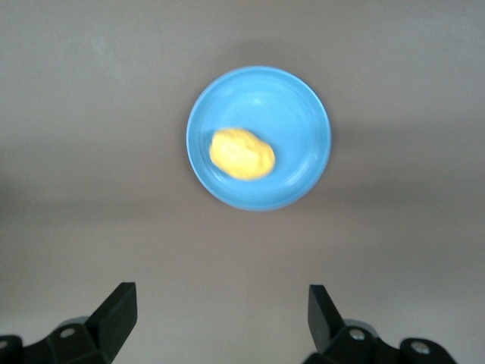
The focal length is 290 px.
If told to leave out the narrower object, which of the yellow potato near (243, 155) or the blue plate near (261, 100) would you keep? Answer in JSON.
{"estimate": "the blue plate"}
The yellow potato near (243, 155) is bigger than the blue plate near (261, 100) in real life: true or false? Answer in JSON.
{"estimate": "false"}
